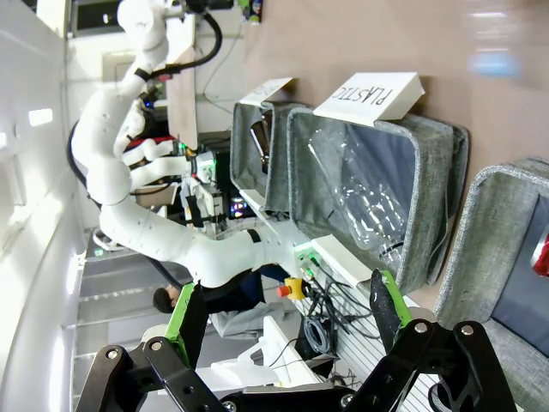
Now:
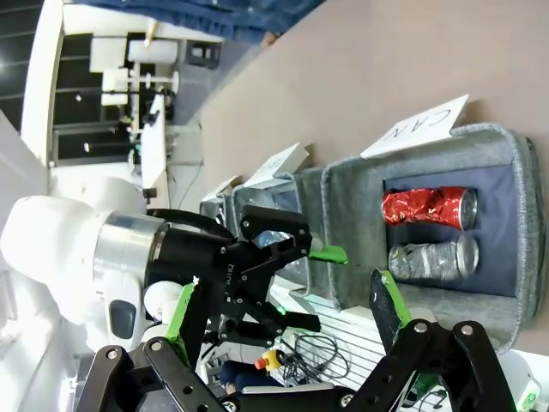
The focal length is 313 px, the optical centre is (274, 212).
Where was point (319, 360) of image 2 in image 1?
[351, 309]
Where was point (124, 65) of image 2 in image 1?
out of view
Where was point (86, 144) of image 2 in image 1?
[105, 16]
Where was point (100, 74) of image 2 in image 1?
out of view
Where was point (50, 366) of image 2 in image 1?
[58, 247]
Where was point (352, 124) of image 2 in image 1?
[511, 81]
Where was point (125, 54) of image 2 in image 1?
out of view
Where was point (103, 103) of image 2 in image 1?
out of view
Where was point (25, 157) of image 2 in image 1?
[39, 32]
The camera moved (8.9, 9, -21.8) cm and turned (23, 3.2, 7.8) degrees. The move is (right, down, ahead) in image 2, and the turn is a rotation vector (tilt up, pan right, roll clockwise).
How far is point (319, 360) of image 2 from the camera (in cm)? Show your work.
Match in image 1: (351, 309)
Lens distortion: too large to triangulate
Depth by eye ≈ 89.7 cm
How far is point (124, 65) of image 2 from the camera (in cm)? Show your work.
Match in image 1: out of view, so can't triangulate
Depth by eye ≈ 422.2 cm
